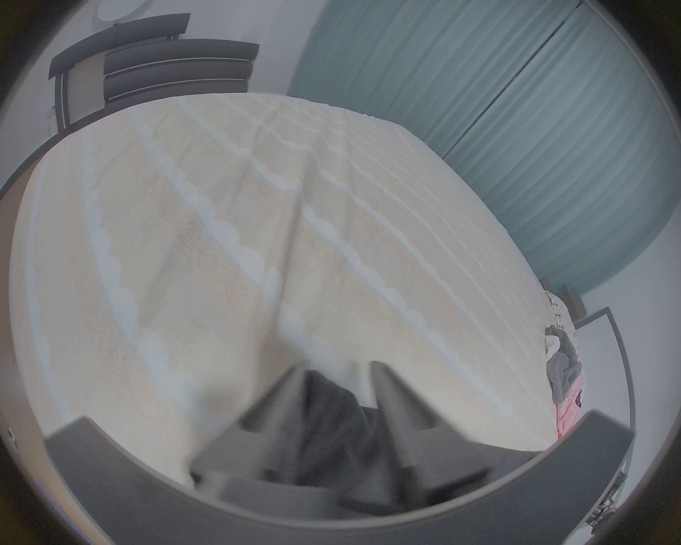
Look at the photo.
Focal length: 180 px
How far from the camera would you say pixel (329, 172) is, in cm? 20.3 centimeters
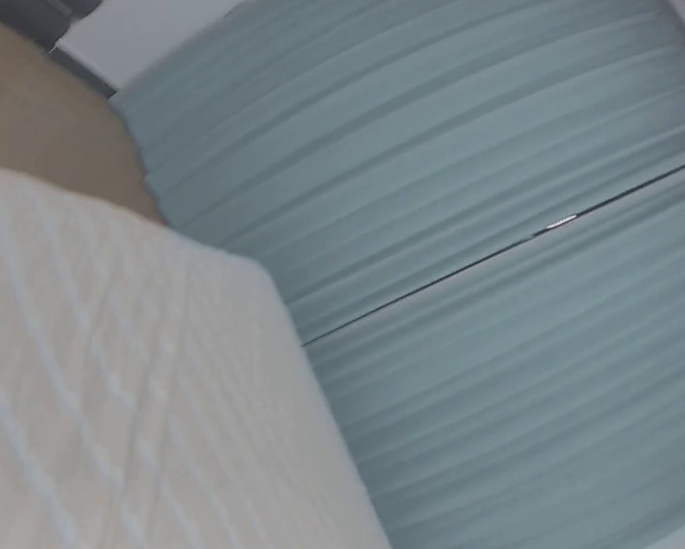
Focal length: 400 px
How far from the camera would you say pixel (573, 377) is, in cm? 164.1 centimeters
